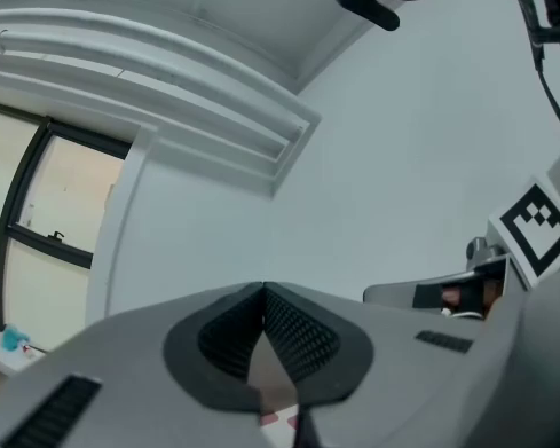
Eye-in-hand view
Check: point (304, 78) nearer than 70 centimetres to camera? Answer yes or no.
No
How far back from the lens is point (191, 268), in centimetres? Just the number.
90.4
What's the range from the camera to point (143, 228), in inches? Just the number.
30.1
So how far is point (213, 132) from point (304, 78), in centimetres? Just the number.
104.3
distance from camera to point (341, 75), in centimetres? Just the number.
90.2
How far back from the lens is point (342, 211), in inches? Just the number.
31.1
